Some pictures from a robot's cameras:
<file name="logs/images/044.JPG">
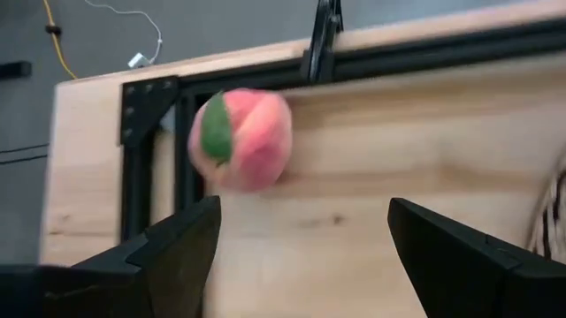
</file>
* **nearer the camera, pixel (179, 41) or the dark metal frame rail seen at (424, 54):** The dark metal frame rail seen at (424, 54)
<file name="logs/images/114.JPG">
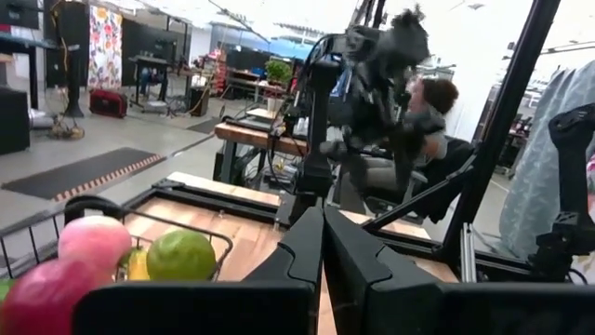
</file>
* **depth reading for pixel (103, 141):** 352.1 cm
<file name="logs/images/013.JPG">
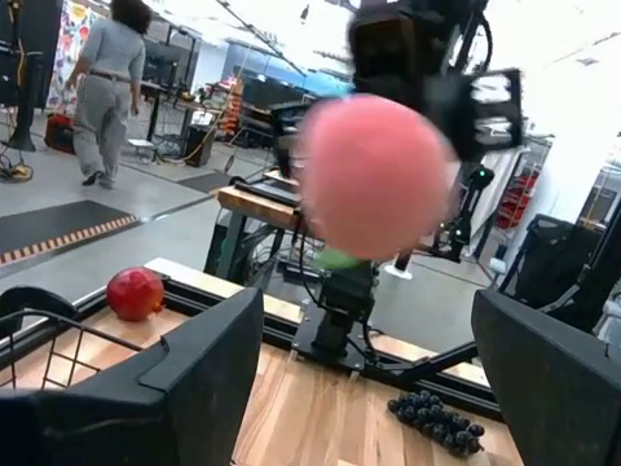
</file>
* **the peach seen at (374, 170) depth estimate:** 17.4 cm
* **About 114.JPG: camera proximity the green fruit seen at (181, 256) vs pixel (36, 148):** The green fruit seen at (181, 256)
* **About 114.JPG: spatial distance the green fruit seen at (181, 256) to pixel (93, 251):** 10.7 cm
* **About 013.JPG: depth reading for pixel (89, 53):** 352.2 cm
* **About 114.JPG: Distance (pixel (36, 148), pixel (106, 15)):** 292.4 cm
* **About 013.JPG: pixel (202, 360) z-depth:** 6.9 cm
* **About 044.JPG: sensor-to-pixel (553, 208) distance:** 19.0 cm
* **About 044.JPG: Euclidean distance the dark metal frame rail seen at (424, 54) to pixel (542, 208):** 13.9 cm
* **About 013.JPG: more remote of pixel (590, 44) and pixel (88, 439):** Pixel (590, 44)
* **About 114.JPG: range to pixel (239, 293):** 3.5 cm
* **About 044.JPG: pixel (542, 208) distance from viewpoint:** 19.5 cm
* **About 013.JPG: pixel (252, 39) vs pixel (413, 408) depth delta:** 466.1 cm
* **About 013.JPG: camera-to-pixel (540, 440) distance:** 7.5 cm
